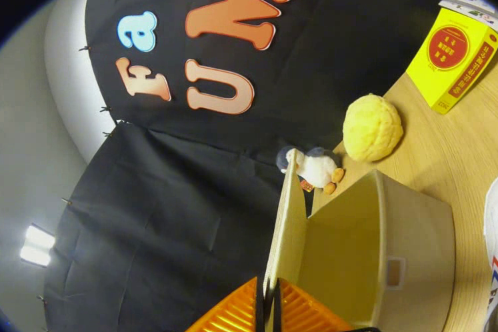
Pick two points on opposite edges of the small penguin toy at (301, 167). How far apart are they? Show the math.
Physical size ≈ 21.8 cm
Edge pixels: (276, 164), (344, 173)
Size in the image = √((344 - 276)² + (173 - 164)²) = 69 px
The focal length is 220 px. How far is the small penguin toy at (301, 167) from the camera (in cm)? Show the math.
Distance = focal length × physical size / size in the image = 220 × 21.8 / 69 = 69.5 cm
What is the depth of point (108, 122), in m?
1.182
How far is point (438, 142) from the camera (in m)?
0.307
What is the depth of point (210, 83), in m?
0.741
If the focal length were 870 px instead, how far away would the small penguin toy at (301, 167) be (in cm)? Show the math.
Distance = focal length × physical size / size in the image = 870 × 21.8 / 69 = 274.9 cm
